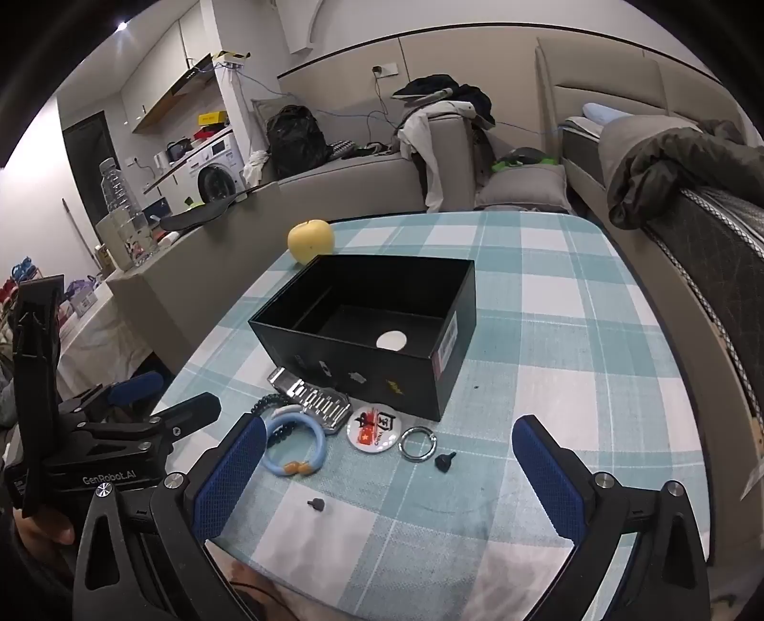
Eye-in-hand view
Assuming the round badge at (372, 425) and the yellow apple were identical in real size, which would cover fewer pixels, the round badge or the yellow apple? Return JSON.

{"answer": "the yellow apple"}

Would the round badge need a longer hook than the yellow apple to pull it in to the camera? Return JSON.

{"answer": "no"}

